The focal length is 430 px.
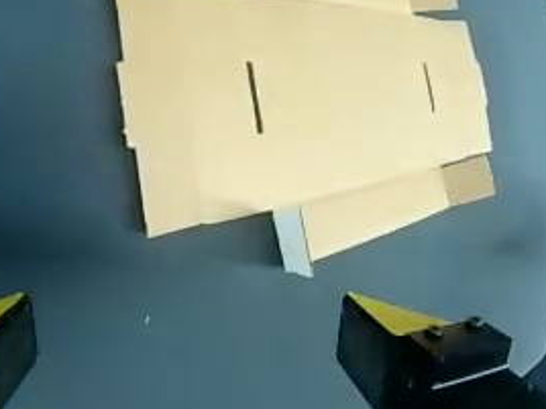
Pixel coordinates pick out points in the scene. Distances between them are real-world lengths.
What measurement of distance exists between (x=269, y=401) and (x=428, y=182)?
0.224m

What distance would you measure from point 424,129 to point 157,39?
24.6 centimetres

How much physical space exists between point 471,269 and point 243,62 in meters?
0.324

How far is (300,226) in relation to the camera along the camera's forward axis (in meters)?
0.247

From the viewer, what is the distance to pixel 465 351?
0.246 ft

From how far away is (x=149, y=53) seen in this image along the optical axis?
21.8cm

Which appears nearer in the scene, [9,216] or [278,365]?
[9,216]

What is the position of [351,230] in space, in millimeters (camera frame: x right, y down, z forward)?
(57, 20, 309)

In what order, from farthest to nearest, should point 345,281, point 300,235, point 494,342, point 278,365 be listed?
point 345,281, point 278,365, point 300,235, point 494,342

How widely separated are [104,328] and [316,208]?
154 mm

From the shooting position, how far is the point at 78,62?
19.7cm

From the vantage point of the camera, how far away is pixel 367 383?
0.099 metres

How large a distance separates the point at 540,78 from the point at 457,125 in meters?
0.331

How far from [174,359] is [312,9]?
0.251 m

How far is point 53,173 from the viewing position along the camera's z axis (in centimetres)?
19.2

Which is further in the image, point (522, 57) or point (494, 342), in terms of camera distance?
point (522, 57)

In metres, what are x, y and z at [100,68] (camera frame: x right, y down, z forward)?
(-0.089, -0.071, 0.204)

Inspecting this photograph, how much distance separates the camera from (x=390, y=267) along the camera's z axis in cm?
33.6

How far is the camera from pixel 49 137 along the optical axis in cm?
19.0

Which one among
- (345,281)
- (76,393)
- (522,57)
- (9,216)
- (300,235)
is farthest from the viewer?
(522,57)

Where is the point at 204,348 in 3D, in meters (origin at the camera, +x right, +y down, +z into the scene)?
(-0.037, 0.087, 0.244)

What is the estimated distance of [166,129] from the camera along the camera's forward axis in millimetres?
224

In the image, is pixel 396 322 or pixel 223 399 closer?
pixel 396 322
